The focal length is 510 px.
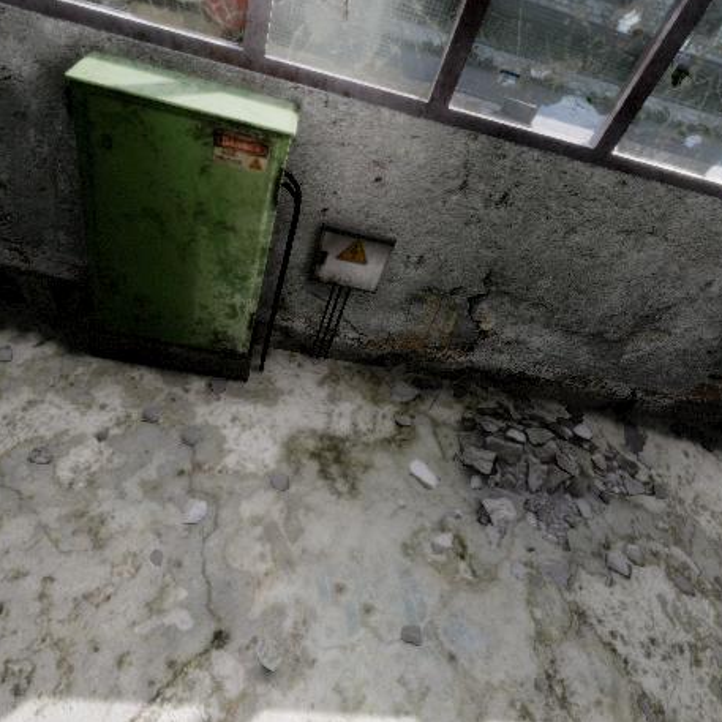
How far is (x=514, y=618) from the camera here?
13.5 ft

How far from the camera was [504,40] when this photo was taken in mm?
18363

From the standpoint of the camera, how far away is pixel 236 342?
175 inches

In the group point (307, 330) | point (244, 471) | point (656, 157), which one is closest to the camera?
point (244, 471)

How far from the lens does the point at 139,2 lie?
7.94 m

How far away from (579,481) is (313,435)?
2.60 meters

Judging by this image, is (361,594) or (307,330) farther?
(307,330)

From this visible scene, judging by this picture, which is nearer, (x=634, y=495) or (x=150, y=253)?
(x=150, y=253)

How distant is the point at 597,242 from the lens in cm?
433

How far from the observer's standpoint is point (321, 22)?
25.0 ft

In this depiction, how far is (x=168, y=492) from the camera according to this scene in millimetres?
3916

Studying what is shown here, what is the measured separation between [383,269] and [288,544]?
2.36 meters

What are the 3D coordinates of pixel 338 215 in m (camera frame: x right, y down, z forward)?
(-0.19, -1.20, 4.05)

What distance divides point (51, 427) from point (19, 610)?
4.38ft

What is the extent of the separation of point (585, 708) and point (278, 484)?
2.69 metres

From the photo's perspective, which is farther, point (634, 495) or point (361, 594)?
point (634, 495)

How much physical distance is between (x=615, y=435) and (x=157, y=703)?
16.4 ft

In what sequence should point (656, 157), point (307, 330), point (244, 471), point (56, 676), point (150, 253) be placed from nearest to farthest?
1. point (56, 676)
2. point (150, 253)
3. point (244, 471)
4. point (307, 330)
5. point (656, 157)

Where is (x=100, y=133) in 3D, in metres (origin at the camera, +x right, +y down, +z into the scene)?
(-1.65, -1.44, 3.02)

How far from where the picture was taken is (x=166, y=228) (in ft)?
11.6

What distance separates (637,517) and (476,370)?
2.04 m

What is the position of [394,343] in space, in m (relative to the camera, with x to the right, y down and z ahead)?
(0.33, -0.20, 5.18)

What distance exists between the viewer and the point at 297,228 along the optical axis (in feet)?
13.5
